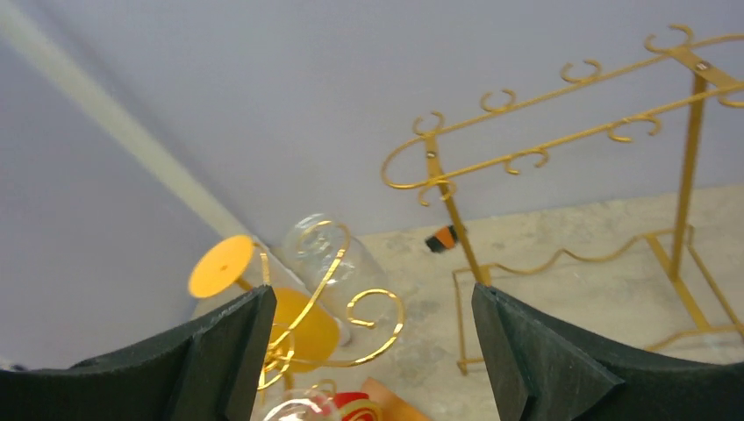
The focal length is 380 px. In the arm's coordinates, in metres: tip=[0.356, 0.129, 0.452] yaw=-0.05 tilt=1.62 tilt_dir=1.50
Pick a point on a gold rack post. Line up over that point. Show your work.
Gold rack post: at (706, 74)
Where the gripper would land: below the picture
Gap right in the picture ≈ 0.231 m
Gap up in the picture ≈ 0.194 m
Picture right, in the arm's axes = (cos(yaw), sin(yaw)) = (cos(-0.05), sin(-0.05)) = (0.999, -0.050)
Picture up, in the arm's axes = (-sin(yaw), cos(yaw)) = (0.050, 0.999)
Move = gap right × picture right + gap up × picture up = 0.231 × (0.999, -0.050) + 0.194 × (0.050, 0.999) = (0.240, 0.182) m
Goal = tip + move = (0.356, 0.129) + (0.240, 0.182) = (0.596, 0.311) m
Length of the move = √(0.240² + 0.182²) = 0.301 m
Lined up to begin with (within 0.02 m)? 0.301 ≥ 0.02, so no
